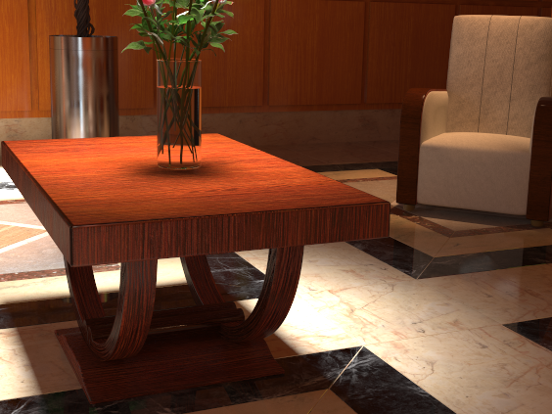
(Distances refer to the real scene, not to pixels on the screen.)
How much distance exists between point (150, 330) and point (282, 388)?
1.32 ft

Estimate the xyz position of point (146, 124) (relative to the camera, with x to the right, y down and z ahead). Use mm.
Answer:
(-884, -562, 5924)

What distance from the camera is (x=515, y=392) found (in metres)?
2.25

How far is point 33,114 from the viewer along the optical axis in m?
5.60

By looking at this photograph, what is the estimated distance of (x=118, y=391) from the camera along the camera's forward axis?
2190mm

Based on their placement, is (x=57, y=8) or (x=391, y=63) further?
(x=391, y=63)

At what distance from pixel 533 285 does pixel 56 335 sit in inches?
66.7

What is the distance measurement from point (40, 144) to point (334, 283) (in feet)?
3.73

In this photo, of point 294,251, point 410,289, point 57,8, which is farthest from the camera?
point 57,8

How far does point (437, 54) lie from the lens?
21.9 ft

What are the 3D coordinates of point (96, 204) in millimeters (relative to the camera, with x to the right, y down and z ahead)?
(-390, -7, 1891)

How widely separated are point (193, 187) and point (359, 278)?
1253mm

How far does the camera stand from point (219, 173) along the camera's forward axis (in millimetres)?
2273

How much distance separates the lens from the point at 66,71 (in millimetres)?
4910

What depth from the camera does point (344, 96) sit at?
21.1ft

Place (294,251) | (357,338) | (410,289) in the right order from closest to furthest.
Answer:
1. (294,251)
2. (357,338)
3. (410,289)

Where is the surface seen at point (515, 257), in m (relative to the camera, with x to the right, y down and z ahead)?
(0.97, 0.21, 3.51)

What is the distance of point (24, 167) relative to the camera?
2292mm

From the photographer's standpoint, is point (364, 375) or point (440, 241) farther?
point (440, 241)

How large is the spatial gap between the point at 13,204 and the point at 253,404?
2.49 metres

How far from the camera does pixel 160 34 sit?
7.22ft

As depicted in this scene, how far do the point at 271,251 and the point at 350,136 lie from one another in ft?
15.0

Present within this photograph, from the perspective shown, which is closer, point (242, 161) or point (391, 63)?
point (242, 161)
